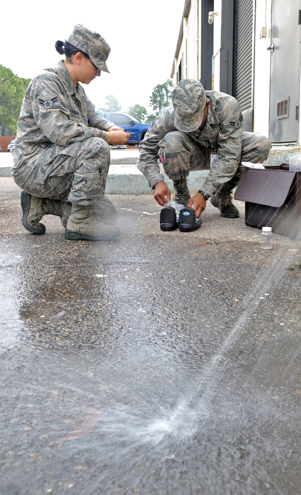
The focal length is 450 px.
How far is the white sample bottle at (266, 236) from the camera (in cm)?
266.0
